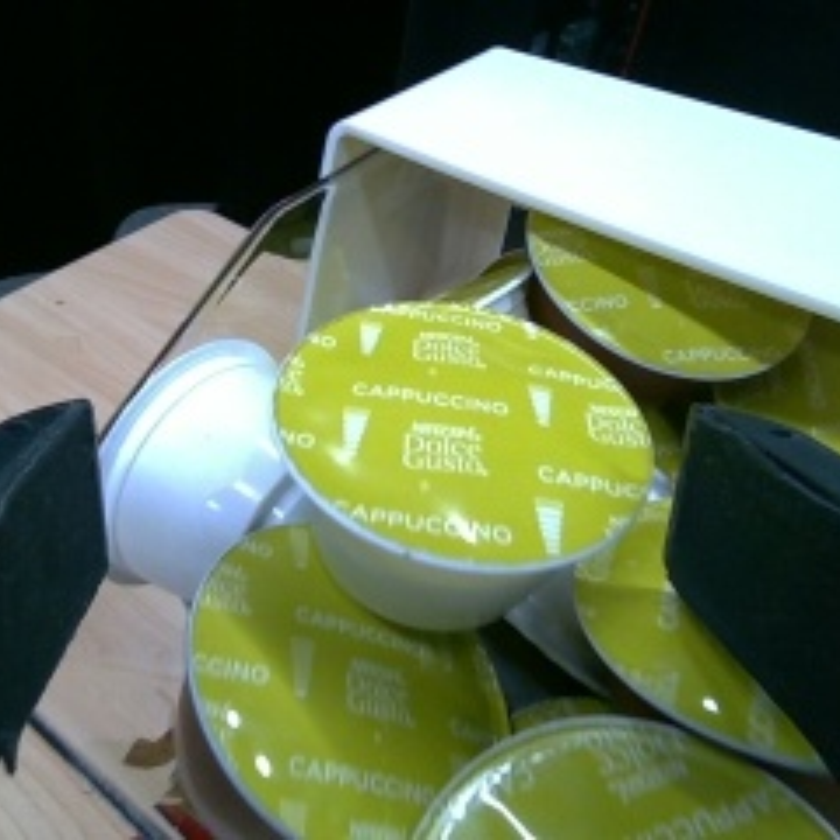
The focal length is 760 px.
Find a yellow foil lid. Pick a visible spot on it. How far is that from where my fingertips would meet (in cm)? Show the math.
Where the fingertips would meet: at (384, 463), depth ≈ 11.2 cm
Yellow foil lid: at (684, 323), depth ≈ 13.0 cm
Ahead = object depth − fingertip depth = 13.0 − 11.2 = 1.8 cm
Right of the fingertips ≈ 5.3 cm
Down from the fingertips ≈ -2.3 cm
Total distance = √(ahead² + right² + down²) = √(1.8² + 5.3² + (-2.3)²) = 6.1 cm
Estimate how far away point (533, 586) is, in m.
0.094
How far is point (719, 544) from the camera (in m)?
0.084
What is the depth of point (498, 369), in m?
0.112
